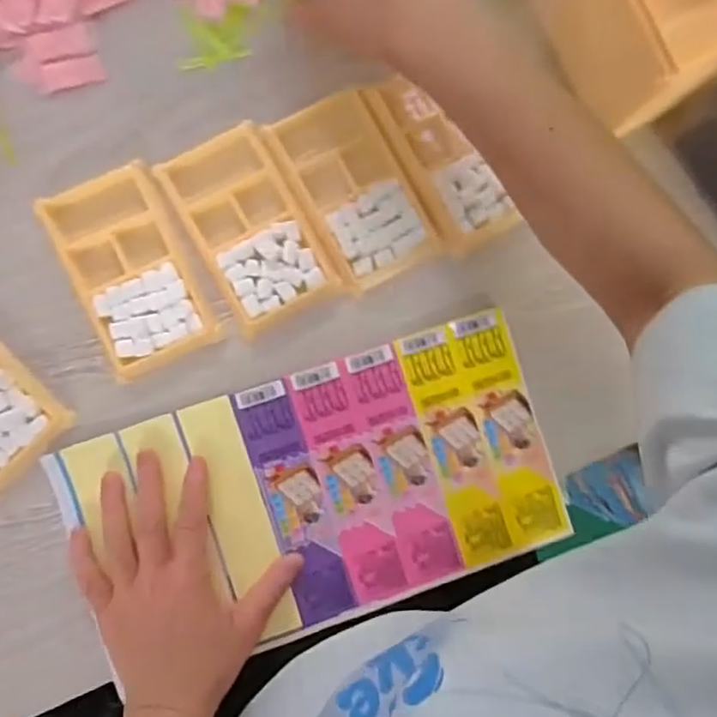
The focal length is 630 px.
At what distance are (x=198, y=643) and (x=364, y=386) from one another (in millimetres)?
198

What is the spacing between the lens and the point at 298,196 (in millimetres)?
445

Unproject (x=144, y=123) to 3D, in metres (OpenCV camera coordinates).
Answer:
(-0.151, -0.166, 0.445)

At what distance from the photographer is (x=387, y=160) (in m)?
0.451

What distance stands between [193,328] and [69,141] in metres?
0.158

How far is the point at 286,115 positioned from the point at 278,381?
0.626 feet

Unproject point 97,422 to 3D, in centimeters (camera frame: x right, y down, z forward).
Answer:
(-17.9, 4.4, 43.2)

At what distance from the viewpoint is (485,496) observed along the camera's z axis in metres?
0.457

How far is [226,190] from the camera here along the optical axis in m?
0.443

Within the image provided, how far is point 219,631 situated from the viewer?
0.405m

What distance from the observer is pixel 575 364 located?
0.497 m

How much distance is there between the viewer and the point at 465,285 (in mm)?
466

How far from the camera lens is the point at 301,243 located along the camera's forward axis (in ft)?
1.449

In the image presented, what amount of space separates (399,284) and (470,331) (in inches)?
2.43

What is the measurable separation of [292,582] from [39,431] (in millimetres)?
199

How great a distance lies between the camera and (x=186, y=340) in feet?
1.417

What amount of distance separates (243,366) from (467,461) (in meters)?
0.175

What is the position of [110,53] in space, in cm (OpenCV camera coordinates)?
(-17.5, -21.5, 44.4)
